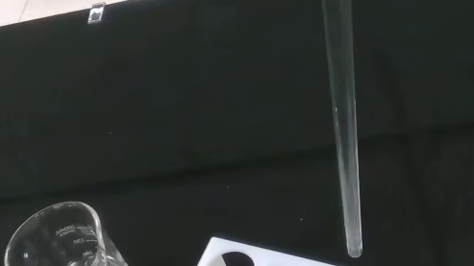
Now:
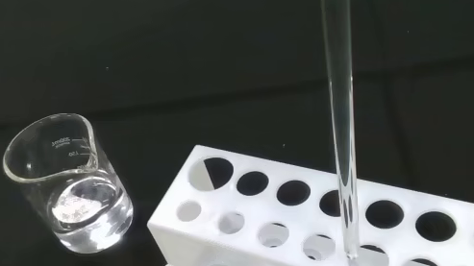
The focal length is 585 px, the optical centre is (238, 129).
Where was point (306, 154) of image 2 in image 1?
[325, 229]
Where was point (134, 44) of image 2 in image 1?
[137, 106]
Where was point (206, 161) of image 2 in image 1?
[224, 256]
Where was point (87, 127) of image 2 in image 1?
[93, 215]
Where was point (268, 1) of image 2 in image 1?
[275, 57]
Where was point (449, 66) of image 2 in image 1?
[471, 129]
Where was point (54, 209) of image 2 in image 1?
out of view
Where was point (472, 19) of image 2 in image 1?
out of view
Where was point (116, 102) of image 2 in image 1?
[121, 172]
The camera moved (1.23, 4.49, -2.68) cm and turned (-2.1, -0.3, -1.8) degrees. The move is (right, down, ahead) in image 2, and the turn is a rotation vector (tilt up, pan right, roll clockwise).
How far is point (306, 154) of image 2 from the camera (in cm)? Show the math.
Match in image 1: (325, 229)
Lens distortion: small
Corrected for the turn = (325, 229) rotated by (2.1, 0.3, 1.8) degrees = (325, 210)
Shift in y = 210 - 154 = 56 px
Pixels from centre = 210 - 129 = 81 px
Depth = (focal length * move down - pixels from centre * move ahead) / shift = (585 * 4.49 - 81 * (-2.68)) / 56 = (2626.65 - (-217.08)) / 56 = 2843.73 / 56 = 50.8 cm
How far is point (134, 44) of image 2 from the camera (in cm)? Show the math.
Match in image 1: (137, 106)
Lens distortion: small
Corrected for the turn = (137, 106) rotated by (2.1, 0.3, 1.8) degrees = (141, 81)
Shift in y = 81 - 44 = 37 px
Pixels from centre = 81 - 129 = -48 px
Depth = (focal length * move down - pixels from centre * move ahead) / shift = (585 * 4.49 - (-48) * (-2.68)) / 37 = (2626.65 - 128.64) / 37 = 2498.01 / 37 = 67.5 cm
